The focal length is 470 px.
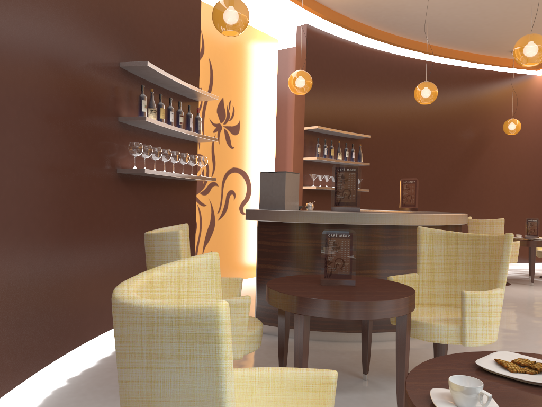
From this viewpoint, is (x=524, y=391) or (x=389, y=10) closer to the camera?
(x=524, y=391)

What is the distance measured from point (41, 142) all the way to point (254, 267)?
477 centimetres

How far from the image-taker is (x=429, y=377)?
1.34m

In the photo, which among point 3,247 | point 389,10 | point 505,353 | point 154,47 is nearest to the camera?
point 505,353

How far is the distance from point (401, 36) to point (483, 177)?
3.17 m

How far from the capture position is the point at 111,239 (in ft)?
12.4

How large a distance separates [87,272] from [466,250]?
2.73 meters

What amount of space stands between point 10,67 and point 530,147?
9.37 metres

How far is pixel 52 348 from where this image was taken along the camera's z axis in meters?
3.01

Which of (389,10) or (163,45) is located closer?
(163,45)

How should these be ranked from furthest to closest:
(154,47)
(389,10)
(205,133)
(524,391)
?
(389,10) > (205,133) > (154,47) > (524,391)

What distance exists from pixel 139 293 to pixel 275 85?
689cm

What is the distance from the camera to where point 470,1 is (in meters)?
6.47

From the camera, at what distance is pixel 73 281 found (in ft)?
10.7

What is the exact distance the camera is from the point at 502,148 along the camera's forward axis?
909 cm

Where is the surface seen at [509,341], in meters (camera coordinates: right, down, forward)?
(2.10, 1.21, 4.13)

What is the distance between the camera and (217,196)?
653 centimetres

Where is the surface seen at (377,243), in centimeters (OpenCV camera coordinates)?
(90, 34, 396)

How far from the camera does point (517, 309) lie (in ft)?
17.9

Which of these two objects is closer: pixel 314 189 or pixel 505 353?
pixel 505 353

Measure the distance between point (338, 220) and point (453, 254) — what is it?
944mm

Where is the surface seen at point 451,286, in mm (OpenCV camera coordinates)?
(1280, 592, 3333)

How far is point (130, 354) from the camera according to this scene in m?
0.80
